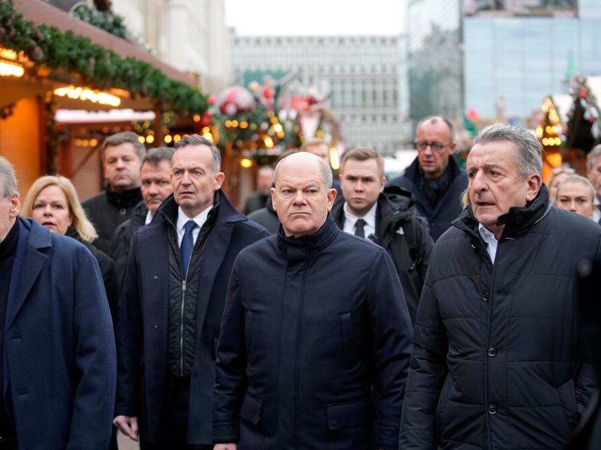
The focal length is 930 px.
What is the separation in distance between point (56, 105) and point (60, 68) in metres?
3.99

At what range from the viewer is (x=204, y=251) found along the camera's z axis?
5351 mm

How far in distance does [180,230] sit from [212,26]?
5281 cm

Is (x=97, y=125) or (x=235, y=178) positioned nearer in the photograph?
(x=97, y=125)

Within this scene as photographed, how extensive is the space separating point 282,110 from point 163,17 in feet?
46.9

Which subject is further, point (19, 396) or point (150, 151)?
point (150, 151)

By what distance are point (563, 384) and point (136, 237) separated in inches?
112

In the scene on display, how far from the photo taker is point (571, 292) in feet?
11.6

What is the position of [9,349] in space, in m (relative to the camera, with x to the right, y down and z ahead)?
(-1.27, 0.54, 4.04)

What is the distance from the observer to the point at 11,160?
1128 cm

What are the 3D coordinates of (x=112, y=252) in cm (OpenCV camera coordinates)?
(-141, 21, 695)

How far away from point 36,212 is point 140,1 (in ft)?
90.0

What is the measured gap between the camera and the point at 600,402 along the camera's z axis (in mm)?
1927

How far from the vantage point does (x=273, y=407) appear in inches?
163

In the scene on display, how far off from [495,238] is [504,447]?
831 millimetres

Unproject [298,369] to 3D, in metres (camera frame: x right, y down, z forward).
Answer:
(-0.01, 0.64, 4.11)

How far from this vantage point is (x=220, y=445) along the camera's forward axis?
4298mm

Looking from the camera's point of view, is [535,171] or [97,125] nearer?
[535,171]

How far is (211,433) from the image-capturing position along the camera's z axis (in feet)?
16.5

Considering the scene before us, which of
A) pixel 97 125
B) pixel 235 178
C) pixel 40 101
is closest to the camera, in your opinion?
pixel 40 101

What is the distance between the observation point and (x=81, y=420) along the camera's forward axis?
4152mm

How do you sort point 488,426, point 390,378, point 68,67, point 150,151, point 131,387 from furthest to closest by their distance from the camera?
point 68,67 > point 150,151 > point 131,387 > point 390,378 > point 488,426

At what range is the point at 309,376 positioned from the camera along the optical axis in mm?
4098
